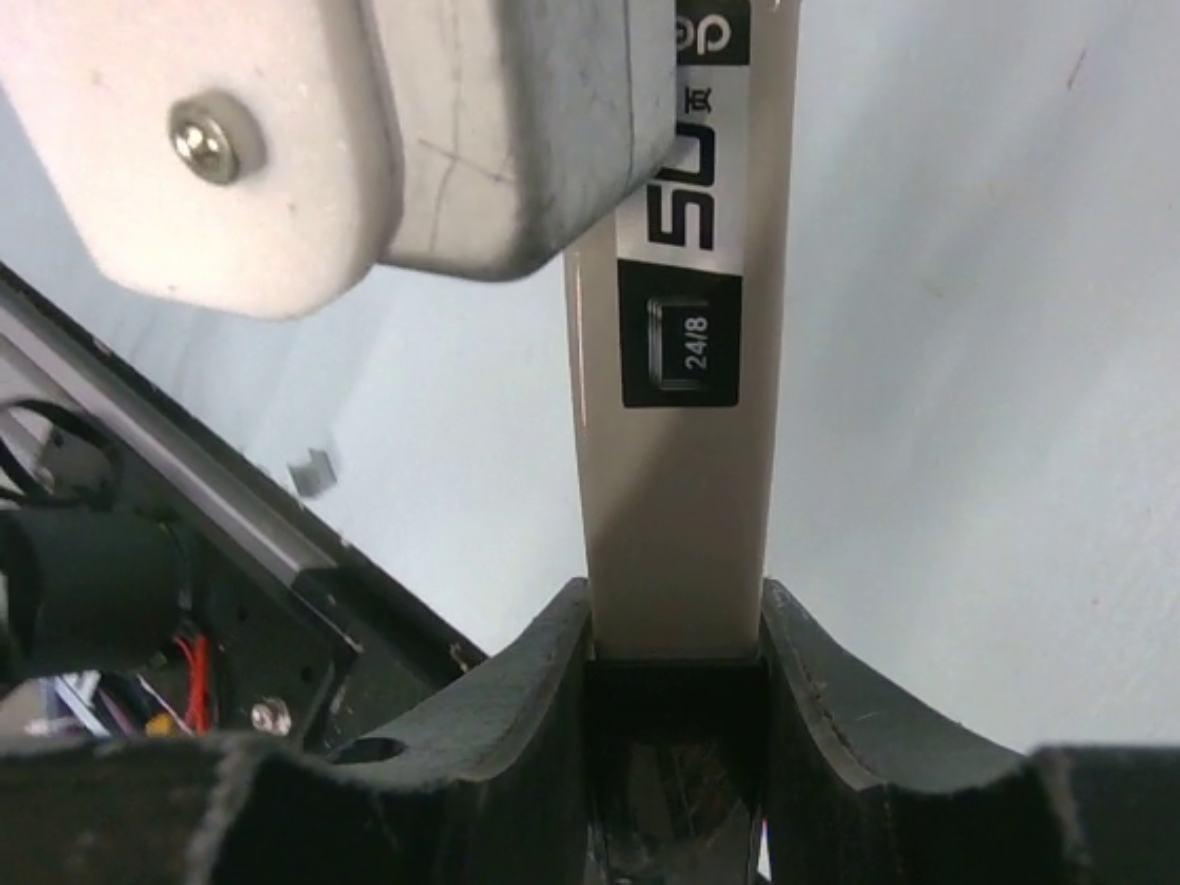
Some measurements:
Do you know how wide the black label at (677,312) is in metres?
0.016m
